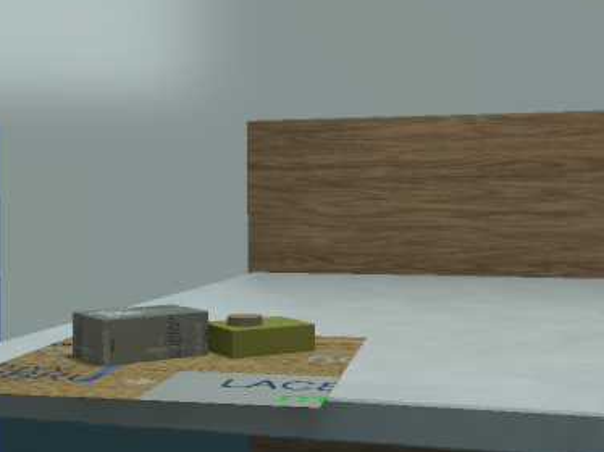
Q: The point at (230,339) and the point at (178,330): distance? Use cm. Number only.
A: 4.3
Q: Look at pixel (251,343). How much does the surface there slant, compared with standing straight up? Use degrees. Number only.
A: 0
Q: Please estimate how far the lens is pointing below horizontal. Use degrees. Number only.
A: 2
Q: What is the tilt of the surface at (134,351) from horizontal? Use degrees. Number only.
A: 90
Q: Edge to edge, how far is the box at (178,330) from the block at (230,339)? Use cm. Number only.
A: 0.9
